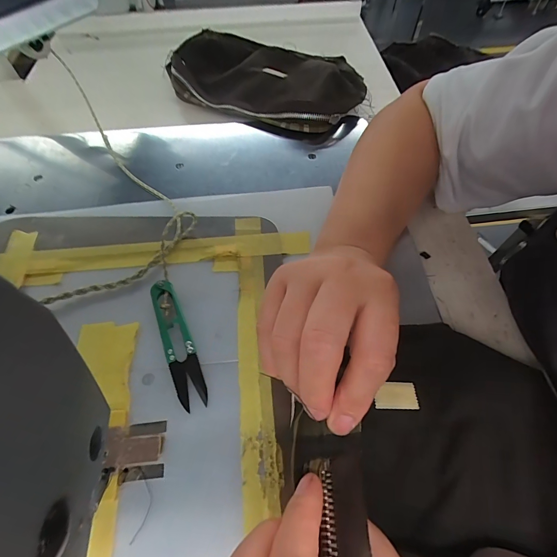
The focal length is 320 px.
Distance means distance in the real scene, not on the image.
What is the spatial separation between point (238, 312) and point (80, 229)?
18.5cm

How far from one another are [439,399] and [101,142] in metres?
0.425

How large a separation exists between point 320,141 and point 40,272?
1.068 feet

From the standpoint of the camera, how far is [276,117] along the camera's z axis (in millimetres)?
388

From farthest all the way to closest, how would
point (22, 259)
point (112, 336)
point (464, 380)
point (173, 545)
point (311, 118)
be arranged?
point (311, 118) > point (22, 259) > point (112, 336) > point (464, 380) > point (173, 545)

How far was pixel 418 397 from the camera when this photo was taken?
0.228m

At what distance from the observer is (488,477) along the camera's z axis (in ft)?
0.653

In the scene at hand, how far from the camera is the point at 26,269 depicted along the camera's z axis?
0.944 feet

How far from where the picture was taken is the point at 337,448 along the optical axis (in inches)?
5.92

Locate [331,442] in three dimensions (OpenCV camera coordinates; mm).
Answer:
(25, 78, 152)

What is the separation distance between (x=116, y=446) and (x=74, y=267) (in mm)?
164

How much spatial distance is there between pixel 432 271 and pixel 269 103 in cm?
28.4

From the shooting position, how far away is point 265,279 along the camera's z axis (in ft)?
0.918

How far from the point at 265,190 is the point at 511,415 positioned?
282mm

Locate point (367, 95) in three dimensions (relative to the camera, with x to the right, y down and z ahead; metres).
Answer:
(0.111, -0.229, 0.401)

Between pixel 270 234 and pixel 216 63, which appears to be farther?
pixel 216 63

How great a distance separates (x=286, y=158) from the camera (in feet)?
1.170

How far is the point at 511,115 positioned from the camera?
228 mm

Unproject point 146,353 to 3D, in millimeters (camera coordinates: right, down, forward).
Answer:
(-104, 59, 252)

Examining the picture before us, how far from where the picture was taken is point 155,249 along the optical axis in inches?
11.72

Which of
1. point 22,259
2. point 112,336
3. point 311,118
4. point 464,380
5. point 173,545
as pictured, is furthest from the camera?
point 311,118

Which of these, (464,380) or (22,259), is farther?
(22,259)
